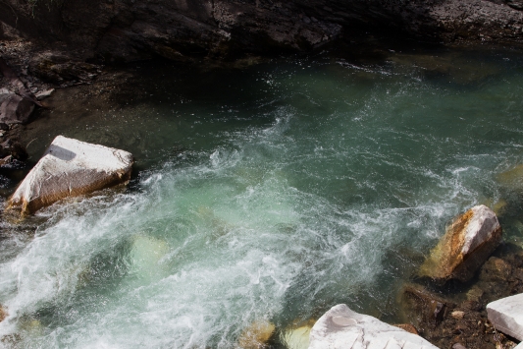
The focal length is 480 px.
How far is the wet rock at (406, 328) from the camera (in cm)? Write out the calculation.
Edge pixels: (394, 324), (418, 334)
Actual size: about 27.5 cm
Size in pixels = sqrt((418 - 394)^2 + (334 - 324)^2) = 26 px
Depth = focal length * actual size / size in pixels = 480 * 27.5 / 26 = 507.7 cm
